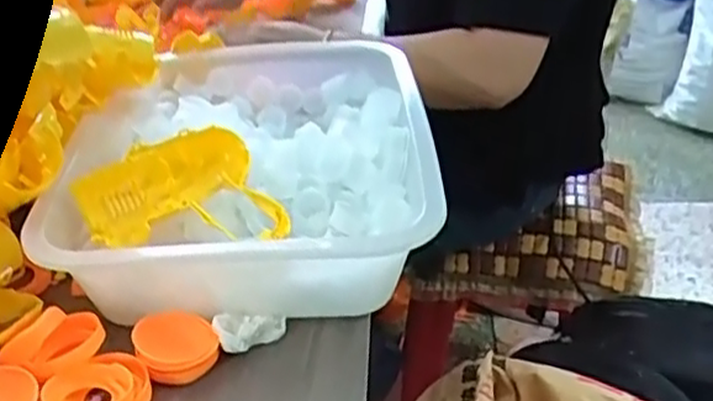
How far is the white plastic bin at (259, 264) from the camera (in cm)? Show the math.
Edges: (22, 225), (446, 209)
Actual size ≈ 37.4 cm
Apparent size = √((446 − 22)² + (225 − 209)²) = 424 px
Focal length ≈ 770 px
Distance = focal length × actual size ÷ apparent size = 770 × 37.4 ÷ 424 = 67.9 cm
